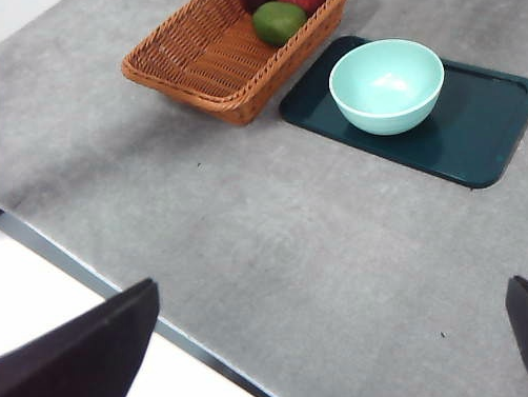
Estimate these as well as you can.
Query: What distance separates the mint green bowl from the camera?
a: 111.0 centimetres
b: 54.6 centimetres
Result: b
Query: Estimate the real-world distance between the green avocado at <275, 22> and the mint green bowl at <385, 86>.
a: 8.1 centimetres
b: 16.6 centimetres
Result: b
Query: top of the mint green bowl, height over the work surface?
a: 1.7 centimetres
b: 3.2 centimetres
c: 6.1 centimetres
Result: c
